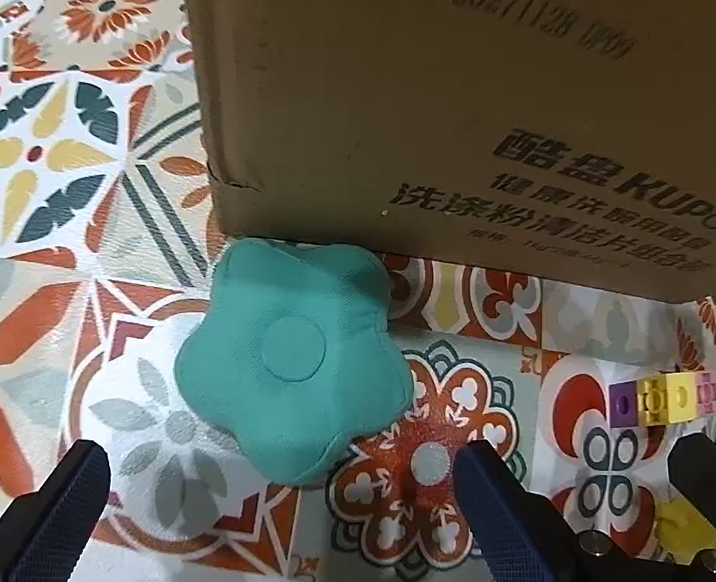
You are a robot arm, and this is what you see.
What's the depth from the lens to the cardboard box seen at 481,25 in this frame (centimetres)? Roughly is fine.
~7 cm.

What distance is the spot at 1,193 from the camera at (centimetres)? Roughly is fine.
~16 cm.

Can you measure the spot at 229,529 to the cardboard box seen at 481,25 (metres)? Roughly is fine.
~0.16 m.

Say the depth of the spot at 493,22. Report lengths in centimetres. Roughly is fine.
~7 cm.

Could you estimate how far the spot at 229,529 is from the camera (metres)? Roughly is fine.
~0.15 m.

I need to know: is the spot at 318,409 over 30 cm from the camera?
No.

